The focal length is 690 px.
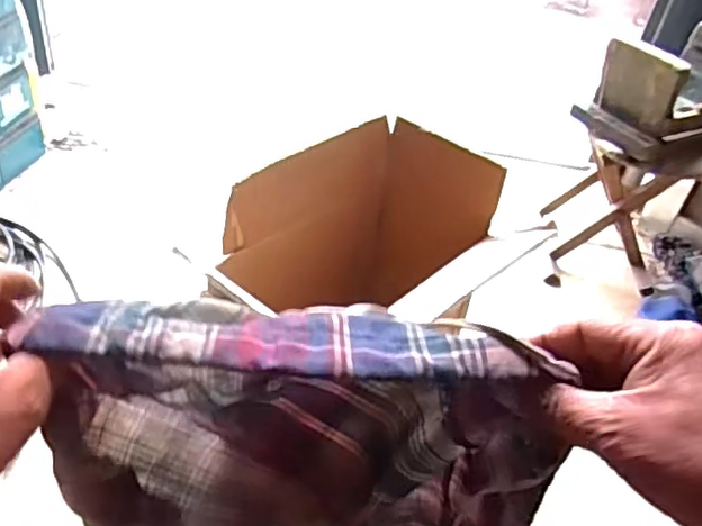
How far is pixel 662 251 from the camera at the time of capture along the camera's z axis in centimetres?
142.6

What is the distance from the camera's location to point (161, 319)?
352 millimetres

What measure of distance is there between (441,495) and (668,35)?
4.125 feet

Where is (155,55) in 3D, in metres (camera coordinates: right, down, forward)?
(-0.632, -0.659, 2.212)

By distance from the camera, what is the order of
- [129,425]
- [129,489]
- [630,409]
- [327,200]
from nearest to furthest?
[630,409] → [129,489] → [129,425] → [327,200]

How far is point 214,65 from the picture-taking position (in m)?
2.210

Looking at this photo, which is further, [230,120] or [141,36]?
[141,36]

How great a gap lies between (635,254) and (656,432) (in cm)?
112.7

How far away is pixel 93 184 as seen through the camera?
56.95 inches

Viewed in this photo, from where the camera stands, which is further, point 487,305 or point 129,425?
point 487,305

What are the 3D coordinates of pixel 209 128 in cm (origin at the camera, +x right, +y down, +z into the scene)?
(-34.9, -32.3, 167.9)

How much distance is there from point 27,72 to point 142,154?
285 mm

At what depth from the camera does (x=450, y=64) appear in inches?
94.54

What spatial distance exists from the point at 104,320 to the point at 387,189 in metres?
0.605

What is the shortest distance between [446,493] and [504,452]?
0.122 m

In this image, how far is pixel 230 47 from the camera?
2375mm

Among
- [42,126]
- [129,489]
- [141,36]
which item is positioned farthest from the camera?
[141,36]

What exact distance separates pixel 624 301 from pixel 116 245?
945 millimetres

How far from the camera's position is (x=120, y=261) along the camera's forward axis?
1239 millimetres

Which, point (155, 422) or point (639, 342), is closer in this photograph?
point (639, 342)

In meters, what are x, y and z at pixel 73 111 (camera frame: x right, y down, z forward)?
(-0.653, -0.351, 1.593)

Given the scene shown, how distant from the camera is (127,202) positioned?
142.2 centimetres

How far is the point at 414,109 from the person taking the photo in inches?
73.19
